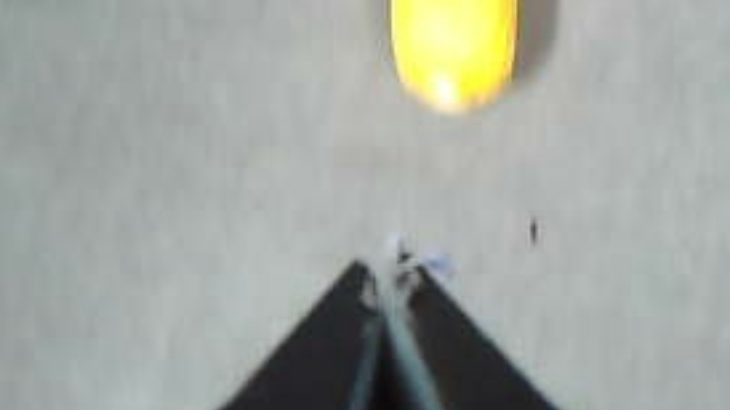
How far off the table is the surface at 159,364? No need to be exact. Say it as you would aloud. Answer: Zero centimetres.
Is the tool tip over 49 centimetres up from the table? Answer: No.
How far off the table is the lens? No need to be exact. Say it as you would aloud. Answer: Thirty-seven centimetres.
